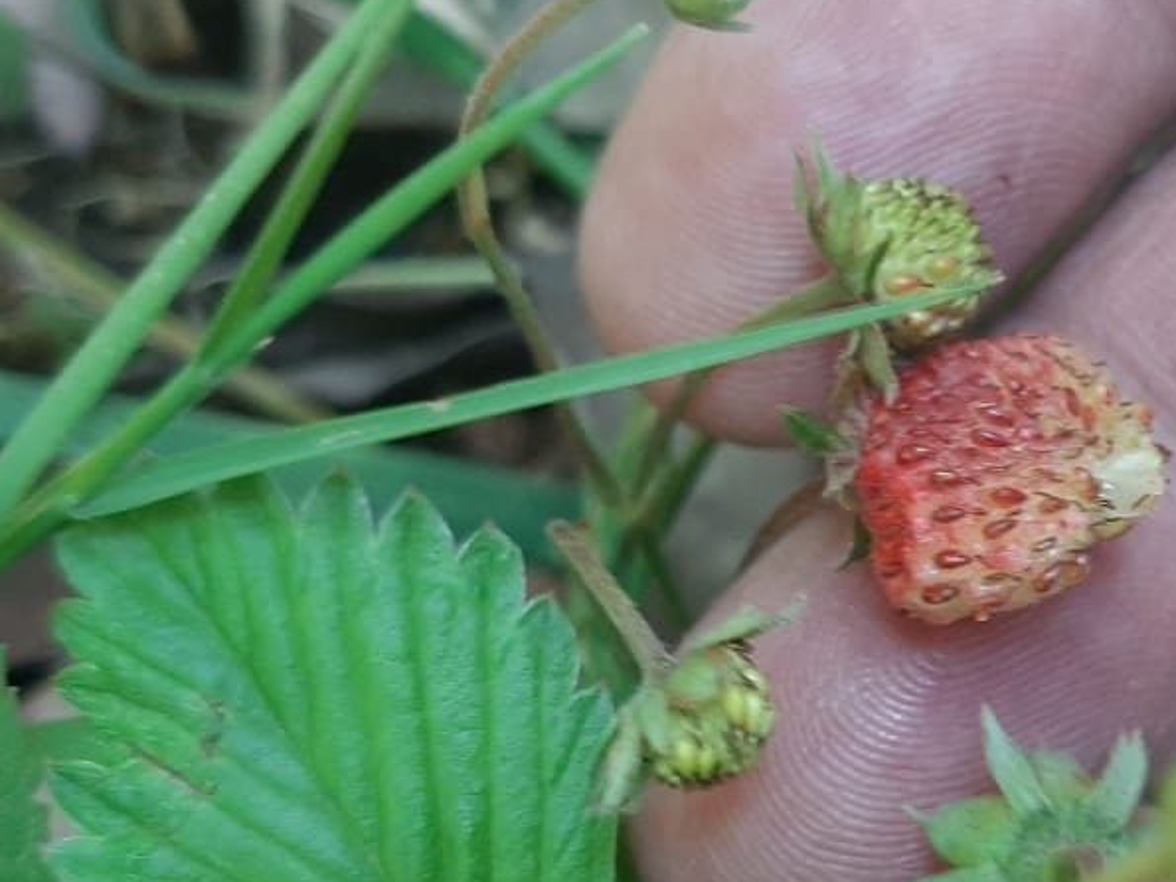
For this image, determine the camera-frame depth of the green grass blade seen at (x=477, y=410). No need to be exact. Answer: 0.13 m
